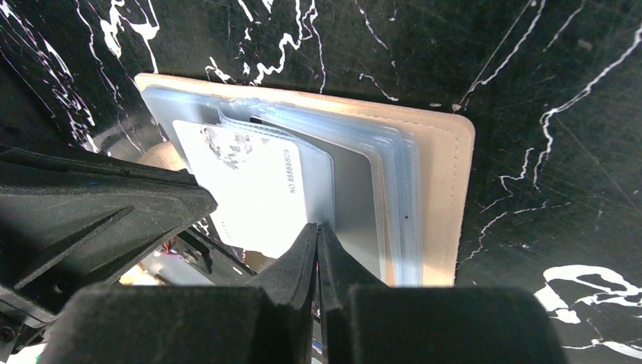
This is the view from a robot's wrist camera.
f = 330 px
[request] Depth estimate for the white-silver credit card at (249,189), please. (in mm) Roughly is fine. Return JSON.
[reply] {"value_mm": 150}
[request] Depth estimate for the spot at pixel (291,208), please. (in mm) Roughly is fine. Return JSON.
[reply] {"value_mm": 147}
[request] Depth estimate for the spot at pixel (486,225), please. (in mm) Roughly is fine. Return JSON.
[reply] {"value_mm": 107}
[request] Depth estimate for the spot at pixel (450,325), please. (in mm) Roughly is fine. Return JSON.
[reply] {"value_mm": 31}
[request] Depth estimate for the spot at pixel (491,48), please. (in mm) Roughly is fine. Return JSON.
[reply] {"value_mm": 71}
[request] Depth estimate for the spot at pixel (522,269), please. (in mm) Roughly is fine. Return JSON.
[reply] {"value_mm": 111}
